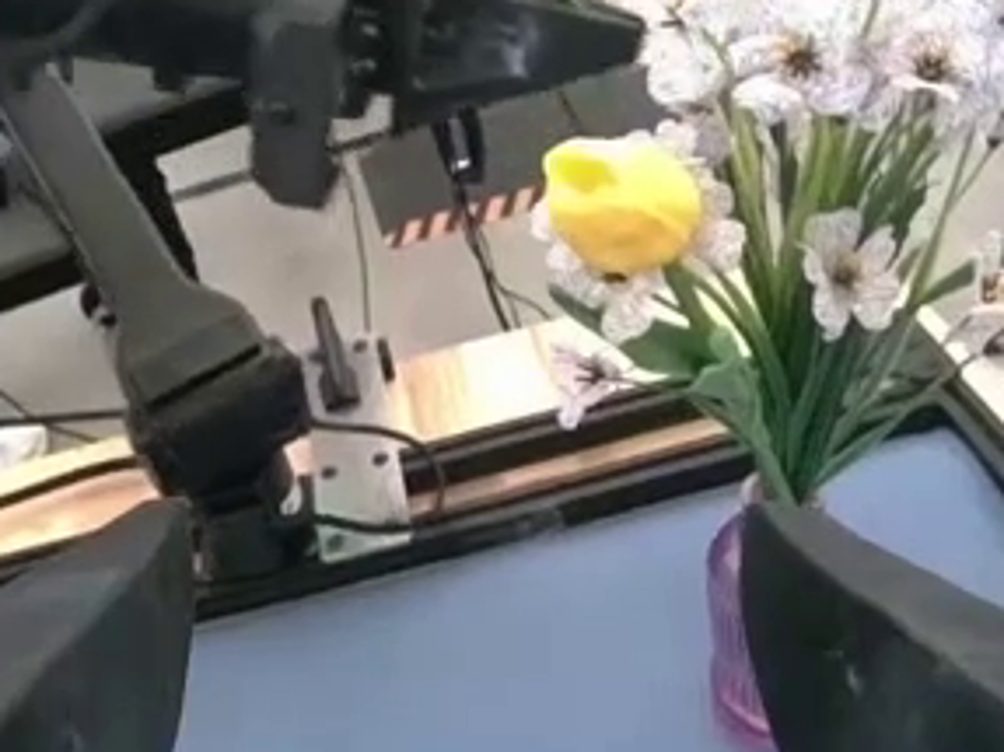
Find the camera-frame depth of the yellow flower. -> ~10.8 inches
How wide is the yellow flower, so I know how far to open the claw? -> ~1.5 inches
